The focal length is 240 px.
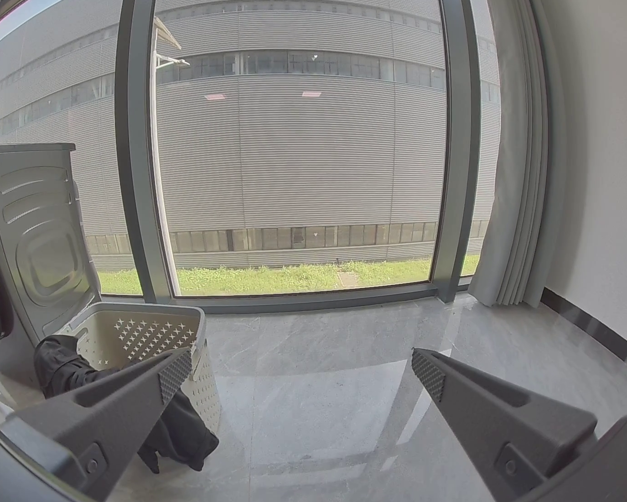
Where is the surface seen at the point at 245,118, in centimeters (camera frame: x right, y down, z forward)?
(-27.7, -54.7, 86.7)

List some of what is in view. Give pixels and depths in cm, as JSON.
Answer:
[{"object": "basket", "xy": [140, 334], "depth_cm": 56.1}]

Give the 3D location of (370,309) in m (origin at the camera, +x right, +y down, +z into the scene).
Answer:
(0.287, 0.293, 1.173)

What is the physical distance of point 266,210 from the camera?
1.029 meters

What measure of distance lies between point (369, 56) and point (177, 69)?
842 millimetres

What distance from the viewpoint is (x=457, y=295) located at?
125.7 cm

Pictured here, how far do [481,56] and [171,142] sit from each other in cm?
158.5

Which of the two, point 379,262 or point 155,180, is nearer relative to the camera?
point 155,180

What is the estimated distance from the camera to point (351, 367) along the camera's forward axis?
2.703 ft

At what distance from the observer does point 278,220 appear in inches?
41.58

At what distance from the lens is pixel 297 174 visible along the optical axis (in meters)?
0.992

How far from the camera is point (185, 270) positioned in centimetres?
107.0

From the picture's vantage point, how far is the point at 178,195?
0.937 meters

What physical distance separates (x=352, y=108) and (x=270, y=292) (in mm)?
951

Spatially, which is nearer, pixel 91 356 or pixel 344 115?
pixel 91 356

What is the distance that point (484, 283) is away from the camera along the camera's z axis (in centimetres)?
109.0

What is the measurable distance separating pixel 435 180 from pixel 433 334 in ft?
2.429

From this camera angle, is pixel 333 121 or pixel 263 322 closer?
pixel 333 121
